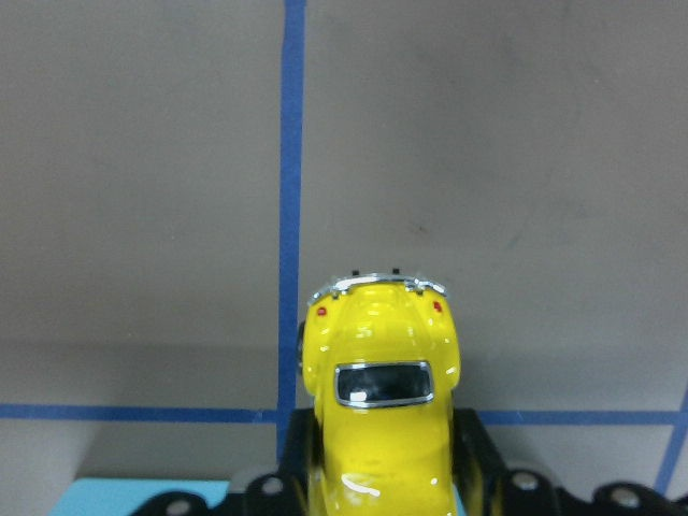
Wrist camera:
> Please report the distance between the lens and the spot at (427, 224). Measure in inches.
9.9 inches.
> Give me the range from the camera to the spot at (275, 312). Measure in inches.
10.4 inches.
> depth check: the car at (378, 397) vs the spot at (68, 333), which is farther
The spot at (68, 333).
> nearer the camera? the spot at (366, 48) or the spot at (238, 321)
The spot at (366, 48).
